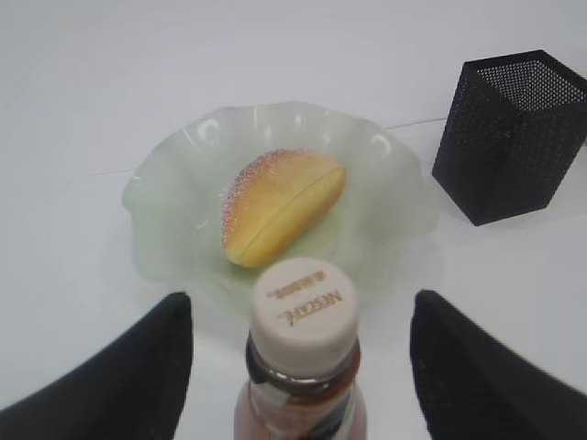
Seen from the camera, of the surface at x=126, y=394 and the surface at x=454, y=14 the further one is the surface at x=454, y=14.
As for the surface at x=205, y=206 and the surface at x=139, y=161, the farther away is the surface at x=139, y=161.
The surface at x=139, y=161 and the surface at x=114, y=308 are 16.1 cm apart.
